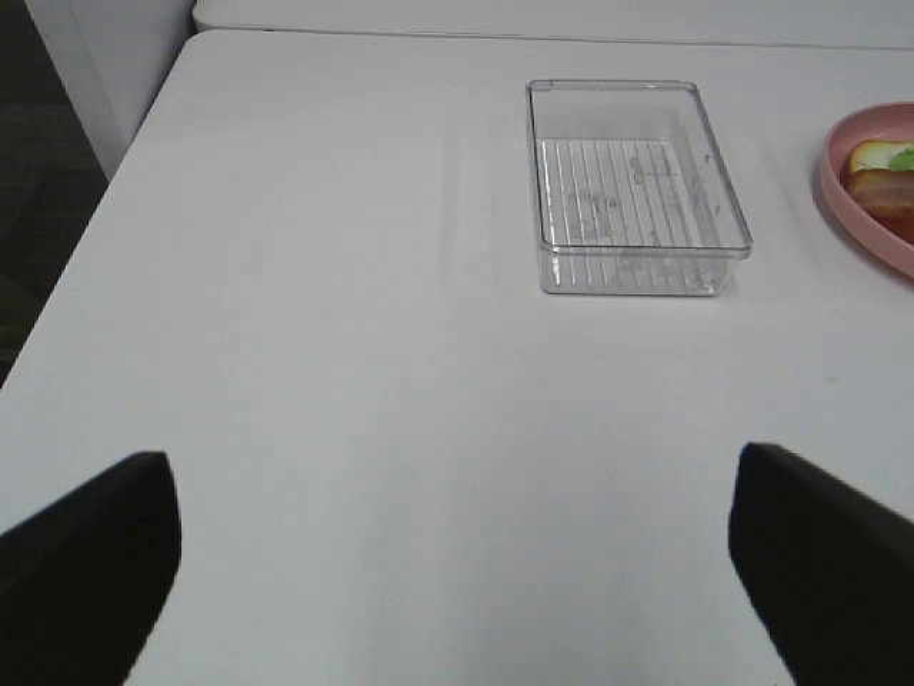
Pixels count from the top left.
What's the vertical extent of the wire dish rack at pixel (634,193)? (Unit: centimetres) 4.5
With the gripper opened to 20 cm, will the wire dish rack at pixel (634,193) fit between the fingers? yes
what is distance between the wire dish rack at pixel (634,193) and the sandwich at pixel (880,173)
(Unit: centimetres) 17.4
